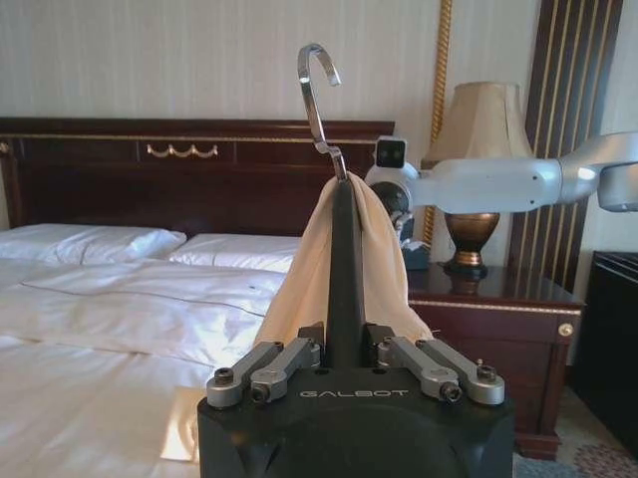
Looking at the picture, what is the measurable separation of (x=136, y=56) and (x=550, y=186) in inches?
75.41

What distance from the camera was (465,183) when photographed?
60.1 centimetres

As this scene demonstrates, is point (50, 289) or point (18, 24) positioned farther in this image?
point (18, 24)

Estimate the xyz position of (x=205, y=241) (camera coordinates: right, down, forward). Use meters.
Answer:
(-0.488, -0.008, 1.661)

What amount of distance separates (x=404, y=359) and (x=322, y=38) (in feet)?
6.034

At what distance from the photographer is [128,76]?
1.860 metres

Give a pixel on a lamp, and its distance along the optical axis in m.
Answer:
[483, 121], 1.394 m

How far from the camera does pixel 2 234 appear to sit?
1.721m

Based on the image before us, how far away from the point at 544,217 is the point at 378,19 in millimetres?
1123

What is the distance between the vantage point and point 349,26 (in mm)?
1702

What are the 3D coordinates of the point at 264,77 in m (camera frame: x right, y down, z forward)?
(-0.258, -0.761, 1.788)

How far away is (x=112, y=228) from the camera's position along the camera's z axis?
1.903m

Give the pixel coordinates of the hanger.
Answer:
(311,106)

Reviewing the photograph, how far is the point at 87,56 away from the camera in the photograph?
1.864 m

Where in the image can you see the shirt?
[299,289]

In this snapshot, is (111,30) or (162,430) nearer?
(162,430)

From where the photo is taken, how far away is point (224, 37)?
1.773 metres

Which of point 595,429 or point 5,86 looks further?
point 5,86

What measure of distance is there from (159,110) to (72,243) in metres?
0.737

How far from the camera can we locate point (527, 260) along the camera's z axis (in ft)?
5.729
